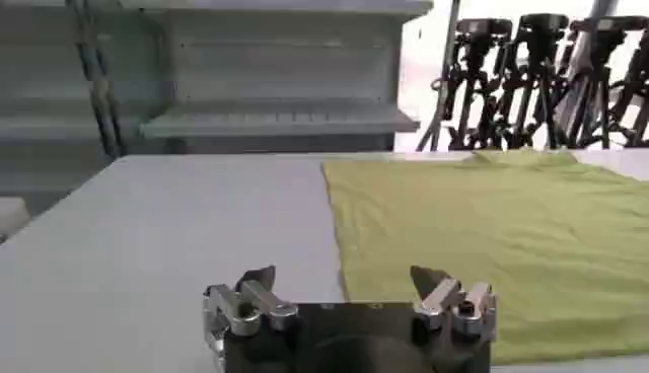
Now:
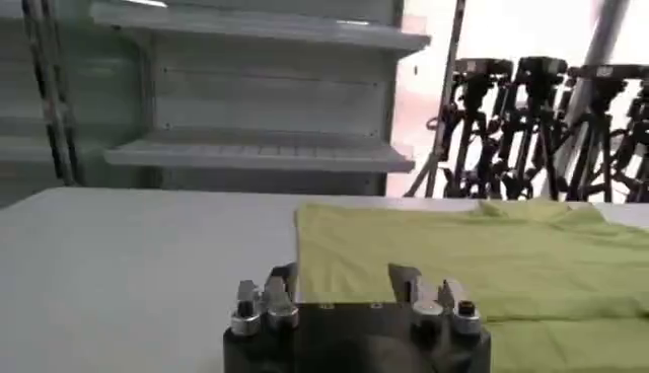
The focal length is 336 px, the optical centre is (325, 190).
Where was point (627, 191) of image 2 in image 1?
[624, 141]
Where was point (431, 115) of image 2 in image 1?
[435, 76]
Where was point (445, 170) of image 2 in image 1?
[449, 129]
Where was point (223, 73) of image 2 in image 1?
[237, 45]
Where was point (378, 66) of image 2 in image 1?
[385, 30]
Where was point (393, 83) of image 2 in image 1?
[399, 47]
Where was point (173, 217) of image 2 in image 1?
[228, 174]
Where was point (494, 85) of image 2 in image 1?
[495, 45]
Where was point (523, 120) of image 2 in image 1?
[524, 76]
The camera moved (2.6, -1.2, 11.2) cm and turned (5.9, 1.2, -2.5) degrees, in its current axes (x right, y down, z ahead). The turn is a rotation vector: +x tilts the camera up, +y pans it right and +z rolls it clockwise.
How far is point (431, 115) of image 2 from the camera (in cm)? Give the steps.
Same point in image 1: (435, 76)
Lens distortion: small
With the camera's turn undone = (435, 76) rotated by (-5.9, -1.2, 2.5) degrees = (428, 119)
Shift in y = 119 - 115 = 4 px, too small to triangulate
Estimated depth ≈ 139.8 cm
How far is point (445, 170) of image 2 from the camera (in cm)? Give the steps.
Same point in image 1: (449, 129)
Lens distortion: small
With the camera's turn undone = (449, 129) rotated by (-5.9, -1.2, 2.5) degrees = (441, 170)
Shift in x = 441 - 445 = -4 px, too small to triangulate
Estimated depth ≈ 132.3 cm
